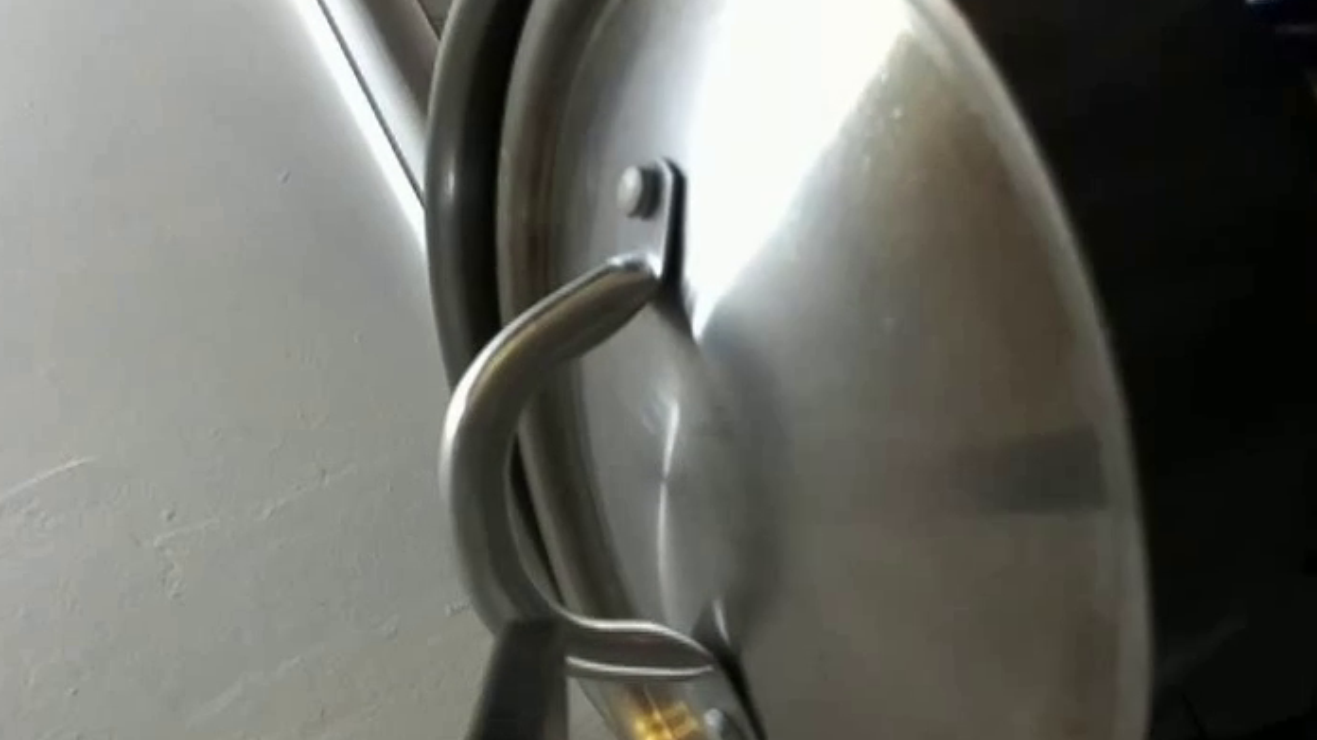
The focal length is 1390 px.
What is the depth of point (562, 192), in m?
0.284
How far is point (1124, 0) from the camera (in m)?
0.212
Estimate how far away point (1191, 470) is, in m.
0.193
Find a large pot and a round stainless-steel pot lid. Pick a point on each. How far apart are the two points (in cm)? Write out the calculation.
Large pot: at (901, 193), depth ≈ 20.5 cm
Round stainless-steel pot lid: at (825, 453), depth ≈ 23.8 cm
Difference across the image ≈ 3.8 cm
Depth difference = 23.8 − 20.5 = 3.3 cm
Total distance = √(difference across the image² + depth difference²) = √(3.8² + 3.3²) = 5.0 cm
